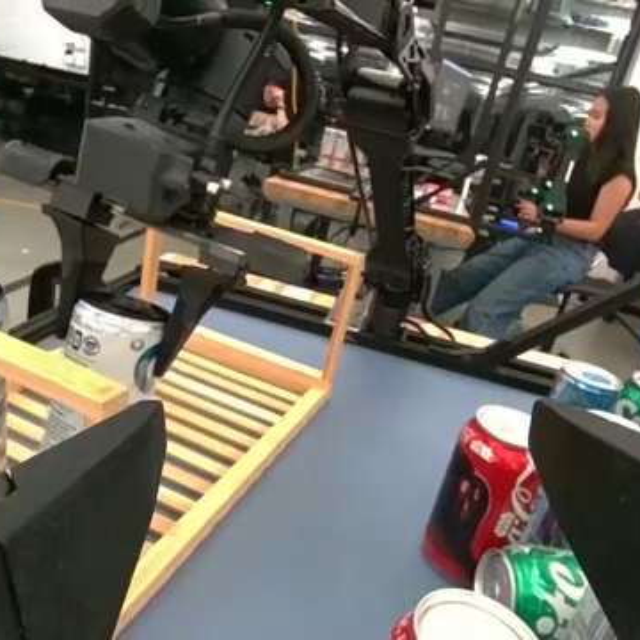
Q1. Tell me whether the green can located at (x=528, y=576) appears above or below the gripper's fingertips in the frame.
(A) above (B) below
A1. (B) below

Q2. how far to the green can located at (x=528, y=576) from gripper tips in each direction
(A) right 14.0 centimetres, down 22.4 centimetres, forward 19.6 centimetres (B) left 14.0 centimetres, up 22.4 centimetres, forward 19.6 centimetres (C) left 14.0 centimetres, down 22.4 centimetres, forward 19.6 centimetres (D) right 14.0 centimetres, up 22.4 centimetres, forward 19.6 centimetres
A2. (A) right 14.0 centimetres, down 22.4 centimetres, forward 19.6 centimetres

